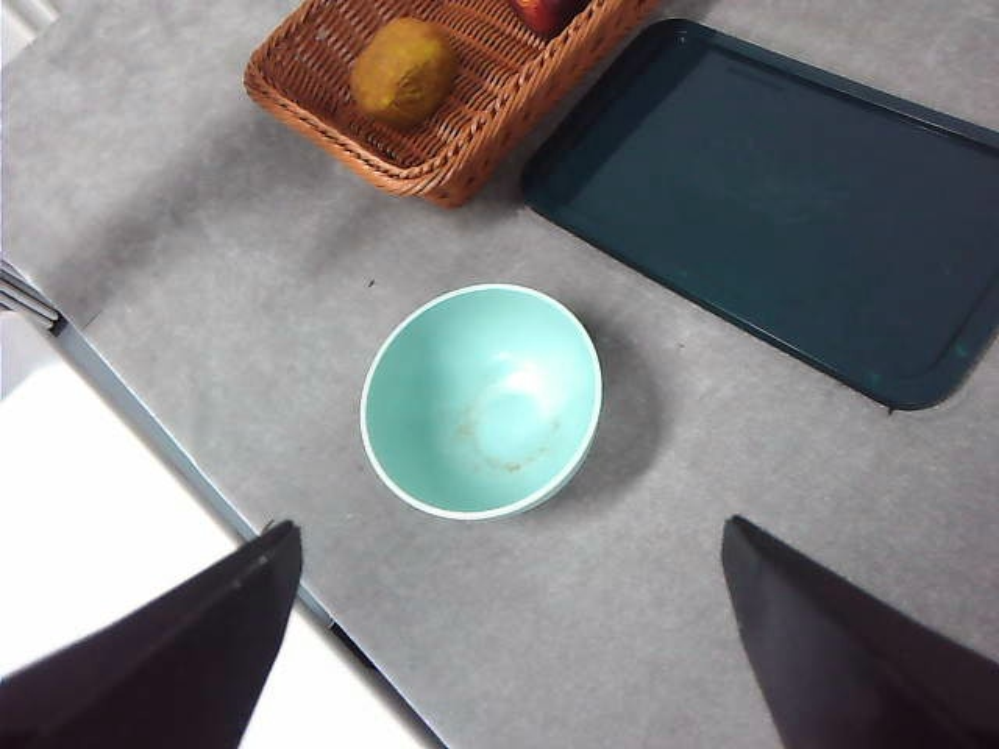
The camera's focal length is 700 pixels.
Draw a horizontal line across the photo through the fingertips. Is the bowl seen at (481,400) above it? Yes
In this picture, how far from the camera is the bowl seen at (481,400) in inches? 15 in
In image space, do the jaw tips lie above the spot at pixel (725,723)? Yes
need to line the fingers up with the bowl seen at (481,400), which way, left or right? Left
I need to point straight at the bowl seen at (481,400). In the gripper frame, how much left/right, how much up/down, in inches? Left by 1 in and down by 3 in
